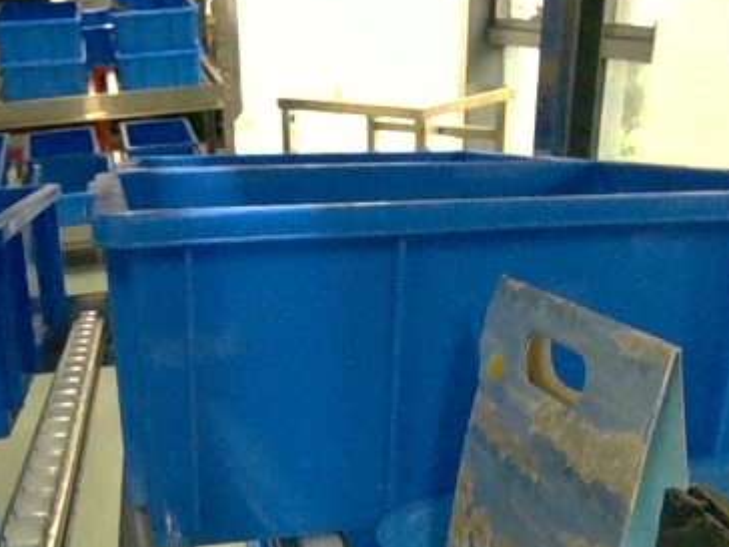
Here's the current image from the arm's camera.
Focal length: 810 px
Advance the TCP 7 centimetres along its approach direction: would it remain short of the gift bag?
[A] No [B] Yes
B

How far left/right must the TCP travel to sit in line with the gift bag?
[A] 9.7 centimetres to the right [B] 9.7 centimetres to the left
A

